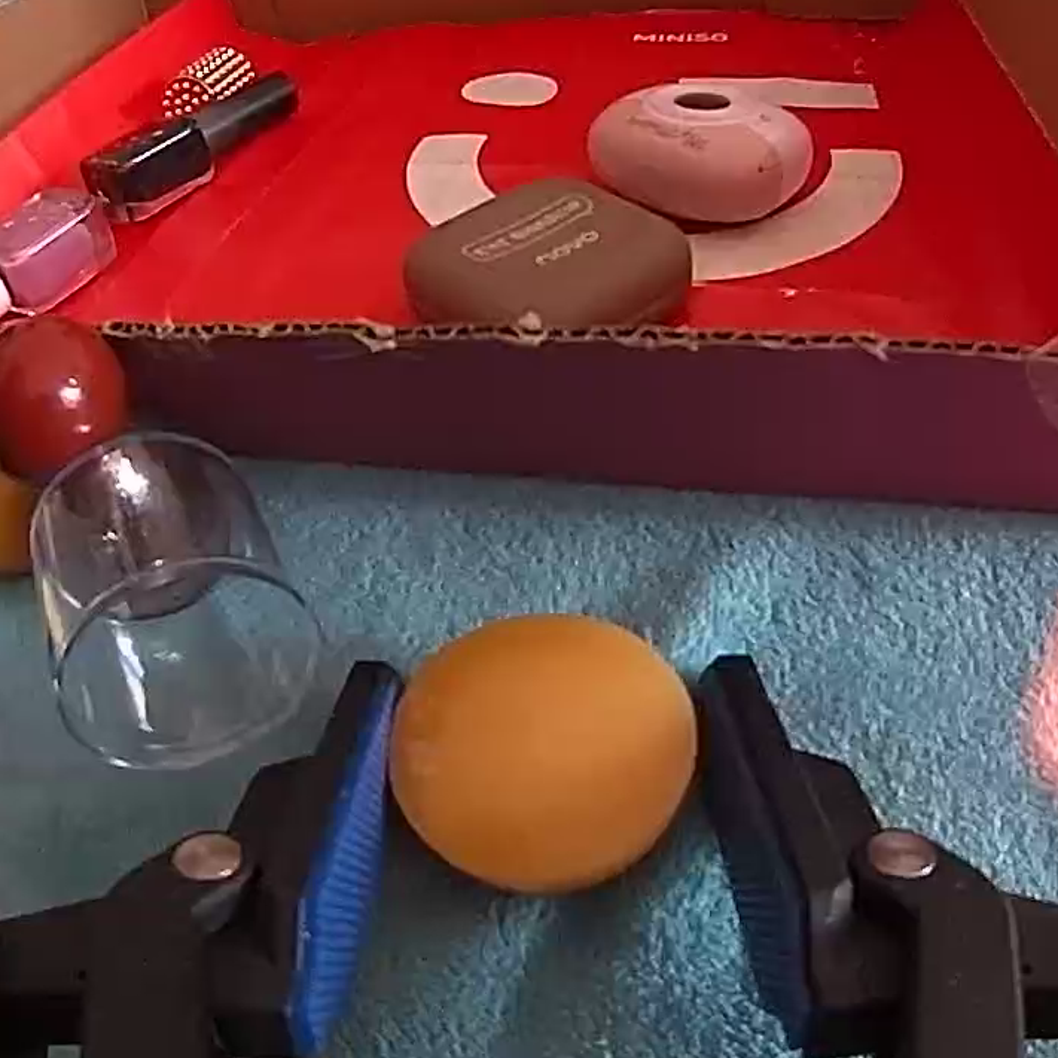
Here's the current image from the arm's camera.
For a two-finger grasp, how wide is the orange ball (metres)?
around 0.036 m
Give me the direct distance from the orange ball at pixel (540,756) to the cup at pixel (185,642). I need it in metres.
around 0.071 m
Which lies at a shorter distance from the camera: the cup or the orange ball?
the orange ball
